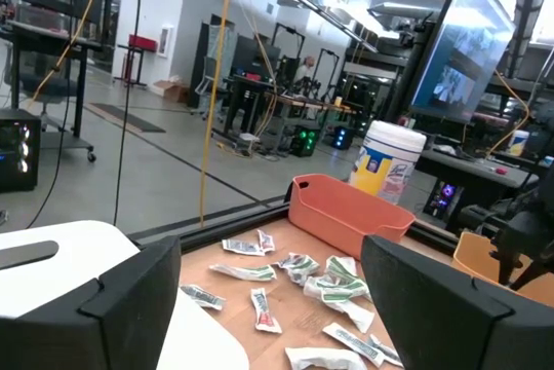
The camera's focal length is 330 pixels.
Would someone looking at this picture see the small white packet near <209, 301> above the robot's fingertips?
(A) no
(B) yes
(A)
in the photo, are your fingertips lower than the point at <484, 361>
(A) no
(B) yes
(A)
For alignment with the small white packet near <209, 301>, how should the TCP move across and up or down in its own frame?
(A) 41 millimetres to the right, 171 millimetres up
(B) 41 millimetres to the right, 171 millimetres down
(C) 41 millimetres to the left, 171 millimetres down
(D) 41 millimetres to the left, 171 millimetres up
(C)
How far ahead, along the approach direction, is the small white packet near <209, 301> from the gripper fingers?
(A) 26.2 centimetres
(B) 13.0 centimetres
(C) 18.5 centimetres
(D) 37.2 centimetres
(C)
